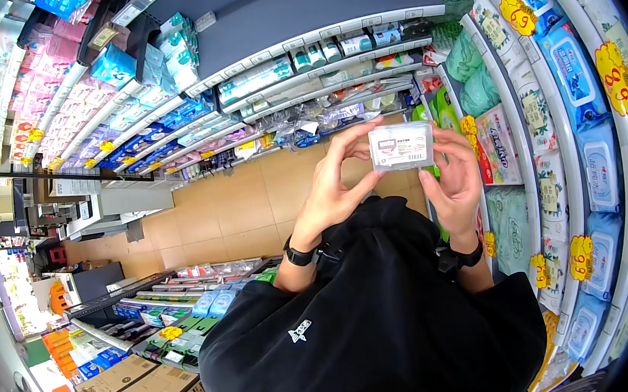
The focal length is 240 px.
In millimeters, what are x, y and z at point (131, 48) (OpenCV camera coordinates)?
(-560, -453, 457)

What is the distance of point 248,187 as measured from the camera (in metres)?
1.767

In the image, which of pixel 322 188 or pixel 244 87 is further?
pixel 244 87

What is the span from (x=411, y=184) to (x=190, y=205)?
5.723 ft

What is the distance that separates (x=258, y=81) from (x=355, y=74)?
0.423 meters

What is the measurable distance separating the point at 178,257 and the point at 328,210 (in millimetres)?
2117

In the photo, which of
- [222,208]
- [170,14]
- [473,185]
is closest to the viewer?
[473,185]

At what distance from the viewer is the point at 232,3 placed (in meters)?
0.591

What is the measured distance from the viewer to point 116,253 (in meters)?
2.151

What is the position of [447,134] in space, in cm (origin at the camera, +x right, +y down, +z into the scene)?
(16.2, -7.2, 24.6)

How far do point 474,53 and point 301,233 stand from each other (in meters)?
0.736

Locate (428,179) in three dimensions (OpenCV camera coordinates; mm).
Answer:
(143, -19, 270)

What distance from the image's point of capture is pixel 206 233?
1.846 metres

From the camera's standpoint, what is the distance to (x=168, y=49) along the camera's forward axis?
554 millimetres

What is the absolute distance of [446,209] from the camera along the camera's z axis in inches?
10.65

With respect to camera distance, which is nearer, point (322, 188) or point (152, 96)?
point (322, 188)

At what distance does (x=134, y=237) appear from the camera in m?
2.033

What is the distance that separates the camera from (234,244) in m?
1.820

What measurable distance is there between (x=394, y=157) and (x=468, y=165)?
0.095 meters

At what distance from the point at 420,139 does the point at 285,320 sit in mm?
289

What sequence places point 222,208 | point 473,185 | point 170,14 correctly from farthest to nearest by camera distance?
point 222,208 → point 170,14 → point 473,185

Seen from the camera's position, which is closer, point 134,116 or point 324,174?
point 324,174

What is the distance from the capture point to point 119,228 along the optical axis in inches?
77.44
